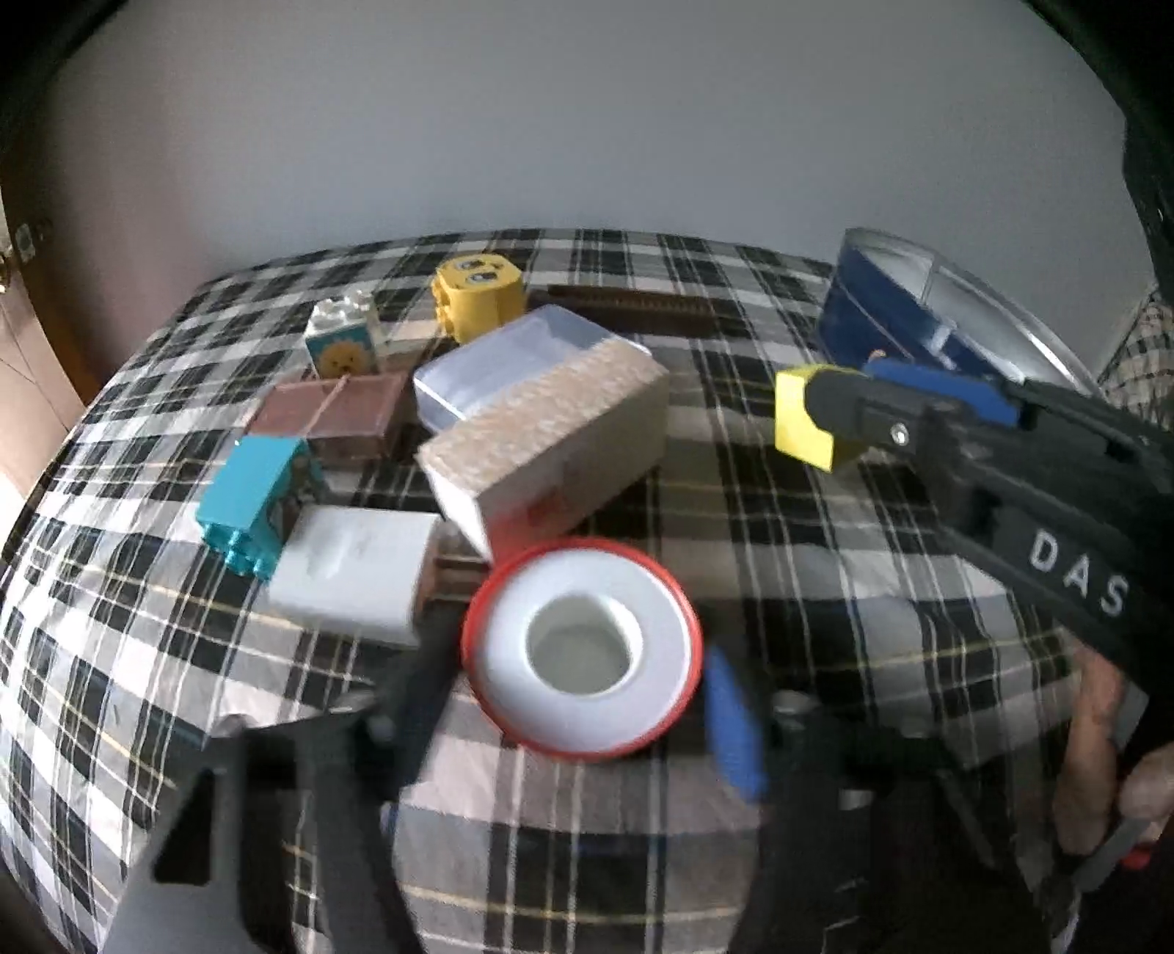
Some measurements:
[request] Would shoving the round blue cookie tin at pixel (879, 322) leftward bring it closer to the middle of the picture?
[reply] yes
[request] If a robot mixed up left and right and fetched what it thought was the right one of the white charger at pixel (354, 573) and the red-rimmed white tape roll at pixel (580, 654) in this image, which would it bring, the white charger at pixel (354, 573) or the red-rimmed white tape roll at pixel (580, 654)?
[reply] the white charger
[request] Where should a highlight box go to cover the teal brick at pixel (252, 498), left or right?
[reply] left
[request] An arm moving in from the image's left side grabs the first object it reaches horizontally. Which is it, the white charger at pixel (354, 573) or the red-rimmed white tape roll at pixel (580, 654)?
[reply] the white charger
